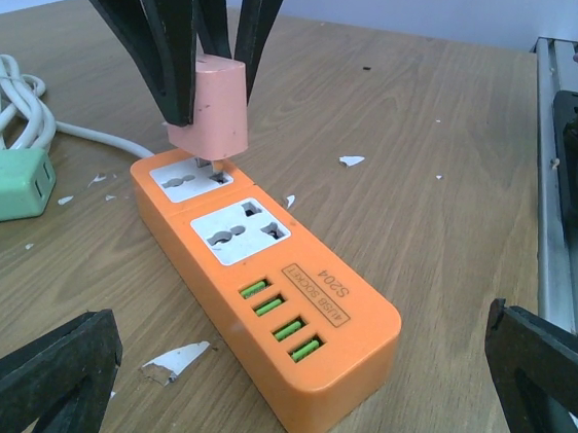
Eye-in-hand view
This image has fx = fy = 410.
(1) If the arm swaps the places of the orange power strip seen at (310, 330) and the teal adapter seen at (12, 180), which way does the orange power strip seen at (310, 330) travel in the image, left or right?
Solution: Left
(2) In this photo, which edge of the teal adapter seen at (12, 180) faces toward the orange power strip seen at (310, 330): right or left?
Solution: Right
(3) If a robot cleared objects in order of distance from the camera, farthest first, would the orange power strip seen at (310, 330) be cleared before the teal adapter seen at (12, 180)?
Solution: No
